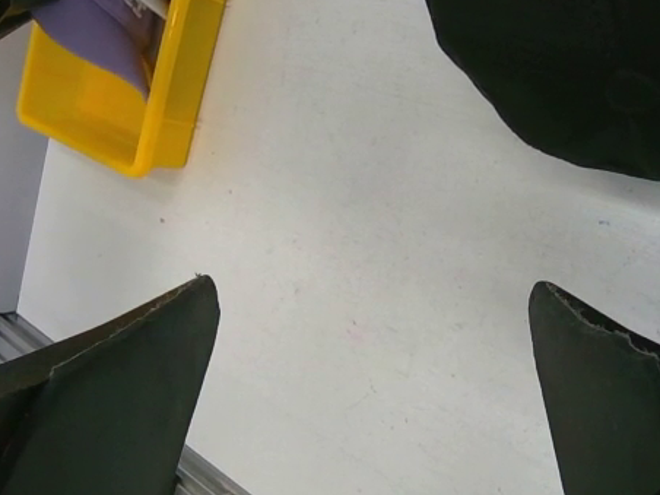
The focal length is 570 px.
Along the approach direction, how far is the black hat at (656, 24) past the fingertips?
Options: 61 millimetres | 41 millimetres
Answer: 61 millimetres
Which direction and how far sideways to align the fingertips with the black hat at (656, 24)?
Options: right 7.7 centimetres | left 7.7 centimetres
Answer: right 7.7 centimetres
